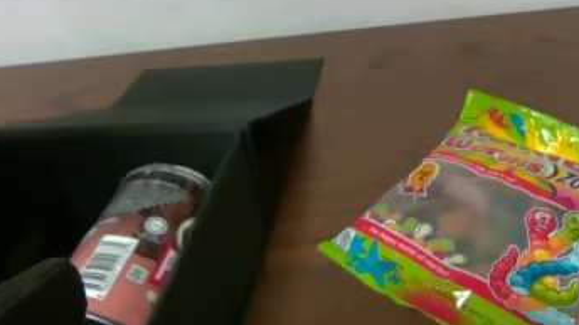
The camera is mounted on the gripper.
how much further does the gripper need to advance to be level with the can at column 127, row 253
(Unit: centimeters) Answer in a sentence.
Depth-wise, along the approach, the can at column 127, row 253 lies in front of the fingers by 14.1 cm.
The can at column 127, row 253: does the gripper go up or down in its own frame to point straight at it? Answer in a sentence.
For pointing at the can at column 127, row 253, the required vertical shift in gripper coordinates is down.
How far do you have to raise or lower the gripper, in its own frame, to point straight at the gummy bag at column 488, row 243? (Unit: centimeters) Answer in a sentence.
The up/down move of the end effector in its own frame that lines it up with the gummy bag at column 488, row 243 is 11.7 cm down.
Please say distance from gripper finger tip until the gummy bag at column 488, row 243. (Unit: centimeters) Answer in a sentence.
The distance separating the gummy bag at column 488, row 243 from the fingertips is 21.3 cm.
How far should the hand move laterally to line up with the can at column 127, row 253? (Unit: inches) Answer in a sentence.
Seen from the wrist camera, the can at column 127, row 253 is offset from the fingertips by 4.1 in to the left.
